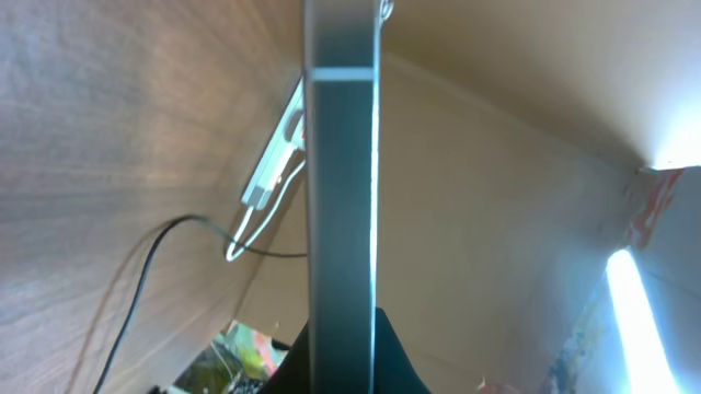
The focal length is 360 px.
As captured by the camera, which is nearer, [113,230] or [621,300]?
[113,230]

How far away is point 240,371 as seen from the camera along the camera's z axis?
7.323 feet

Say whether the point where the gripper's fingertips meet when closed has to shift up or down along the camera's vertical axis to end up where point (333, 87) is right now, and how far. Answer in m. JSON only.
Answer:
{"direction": "up", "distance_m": 0.049}

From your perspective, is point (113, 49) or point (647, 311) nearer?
point (113, 49)

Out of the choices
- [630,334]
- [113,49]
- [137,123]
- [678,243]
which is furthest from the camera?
[678,243]

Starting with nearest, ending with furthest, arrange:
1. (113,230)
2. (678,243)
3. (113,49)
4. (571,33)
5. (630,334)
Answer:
(113,49), (113,230), (571,33), (630,334), (678,243)

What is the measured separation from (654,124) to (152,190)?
826 millimetres

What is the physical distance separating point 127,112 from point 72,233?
7.5cm

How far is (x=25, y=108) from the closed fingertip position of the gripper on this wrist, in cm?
15.2

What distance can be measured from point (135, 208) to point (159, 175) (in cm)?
2.8

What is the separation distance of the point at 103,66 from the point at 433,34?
632mm

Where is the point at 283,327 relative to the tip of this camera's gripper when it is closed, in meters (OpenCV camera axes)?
(-0.178, 0.307, 0.833)

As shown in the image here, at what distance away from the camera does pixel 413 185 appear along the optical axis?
883mm

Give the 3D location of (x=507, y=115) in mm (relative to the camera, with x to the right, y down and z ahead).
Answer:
(384, -203, 867)

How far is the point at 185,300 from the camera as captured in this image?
17.90 inches

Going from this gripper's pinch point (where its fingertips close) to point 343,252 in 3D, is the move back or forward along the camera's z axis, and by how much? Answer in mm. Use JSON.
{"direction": "back", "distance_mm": 40}

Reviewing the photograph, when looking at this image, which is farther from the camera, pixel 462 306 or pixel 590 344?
pixel 590 344

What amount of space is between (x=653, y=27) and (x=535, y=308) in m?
0.700

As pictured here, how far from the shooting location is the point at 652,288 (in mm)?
2422

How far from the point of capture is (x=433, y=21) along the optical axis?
2.068 feet

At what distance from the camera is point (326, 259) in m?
0.056

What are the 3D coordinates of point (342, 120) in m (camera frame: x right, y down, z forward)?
(-0.001, -0.011, 0.051)

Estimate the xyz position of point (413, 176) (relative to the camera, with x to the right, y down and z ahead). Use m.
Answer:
(0.154, -0.053, 0.881)

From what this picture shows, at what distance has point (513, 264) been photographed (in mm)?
905

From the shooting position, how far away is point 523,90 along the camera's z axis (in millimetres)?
737

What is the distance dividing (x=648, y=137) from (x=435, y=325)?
629 millimetres

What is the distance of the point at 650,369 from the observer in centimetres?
207.2
